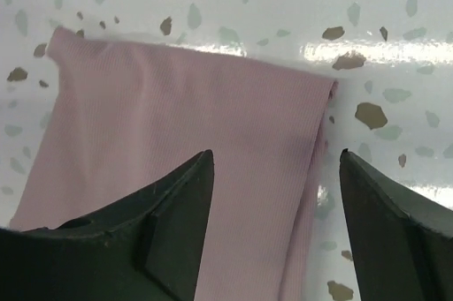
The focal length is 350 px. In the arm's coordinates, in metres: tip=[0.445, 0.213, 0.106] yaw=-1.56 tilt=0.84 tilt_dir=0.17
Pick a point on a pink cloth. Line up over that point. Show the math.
Pink cloth: at (139, 108)
Spot straight below the gripper: (297, 140)
Offset right in the picture: about -0.108 m
Offset up in the picture: about 0.021 m
Picture right, in the arm's axes = (cos(yaw), sin(yaw)) = (cos(-1.56), sin(-1.56)) = (0.011, -1.000)
Picture up, in the arm's axes = (-sin(yaw), cos(yaw)) = (1.000, 0.011)
Move = offset right * picture right + offset up * picture up = -0.108 * (0.011, -1.000) + 0.021 * (1.000, 0.011) = (0.020, 0.108) m
Target = tip + move = (0.445, 0.213) + (0.020, 0.108) = (0.465, 0.321) m
Length of the move = sqrt(0.020^2 + 0.108^2) = 0.110 m
Lined up before moving (within 0.02 m)? 0.110 >= 0.02, so no
